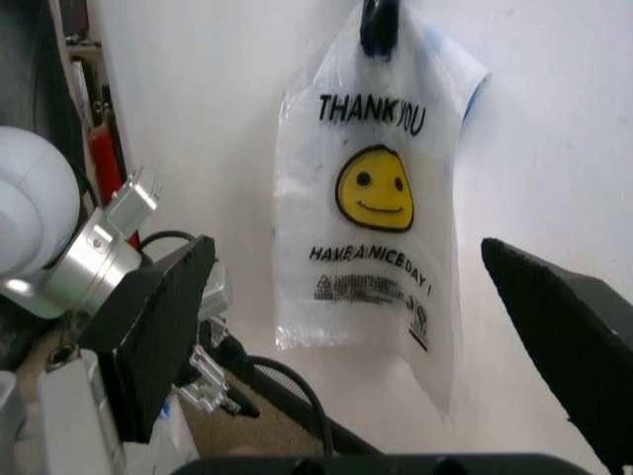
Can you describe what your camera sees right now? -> I see a translucent plastic bag with black printing and a yellow face on it, held at the top by something black in front of a white surface. Dark gripper fingers reach in from the left and right. On the left there is also some white and silver equipment with black cables, and a red object behind it.
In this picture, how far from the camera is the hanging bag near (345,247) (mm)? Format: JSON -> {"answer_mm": 451}
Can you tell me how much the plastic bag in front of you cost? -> I can't tell what the bag cost from the image.
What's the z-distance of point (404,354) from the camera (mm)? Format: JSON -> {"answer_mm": 464}
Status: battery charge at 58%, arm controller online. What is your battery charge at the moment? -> My battery charge is at 58%.
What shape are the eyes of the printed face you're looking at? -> Round dots
